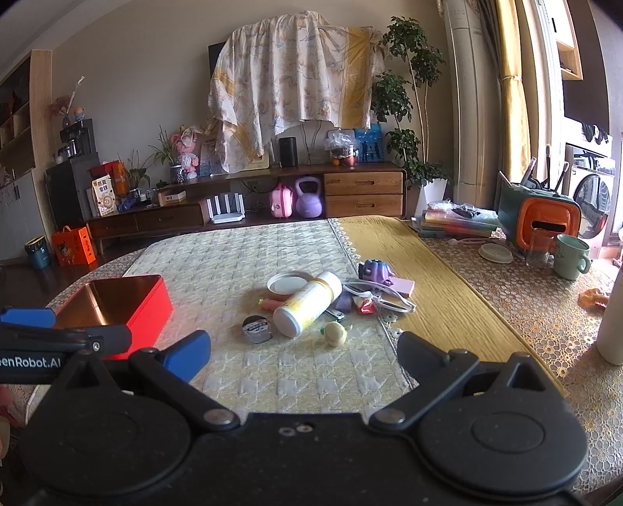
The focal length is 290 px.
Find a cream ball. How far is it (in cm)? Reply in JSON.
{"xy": [336, 333], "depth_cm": 34.1}
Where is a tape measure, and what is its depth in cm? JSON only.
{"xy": [256, 329], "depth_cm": 36.8}
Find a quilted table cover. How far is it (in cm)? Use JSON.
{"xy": [273, 253], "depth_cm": 61.9}
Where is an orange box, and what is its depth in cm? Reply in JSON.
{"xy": [543, 226], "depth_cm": 46.7}
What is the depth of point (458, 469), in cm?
3.7
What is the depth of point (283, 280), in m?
0.470
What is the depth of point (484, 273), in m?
0.476
